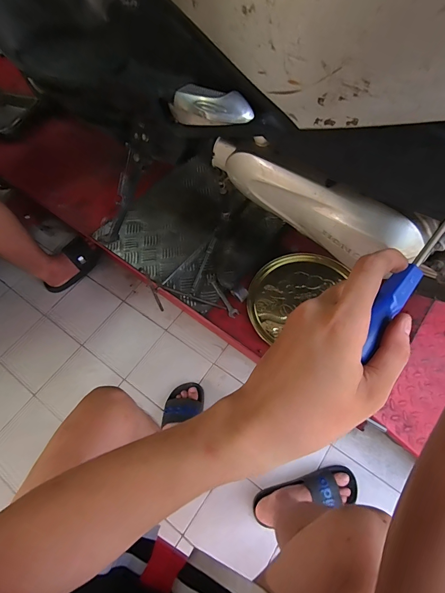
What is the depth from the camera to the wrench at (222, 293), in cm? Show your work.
Opposite edges: (207, 274), (235, 316)
True size parallel to the image plane ≈ 11.6 cm
Size in the image = √((235 − 207)² + (316 − 274)²) = 50 px
Focal length ≈ 330 px
Distance = focal length × true size / size in the image = 330 × 11.6 / 50 = 76.6 cm
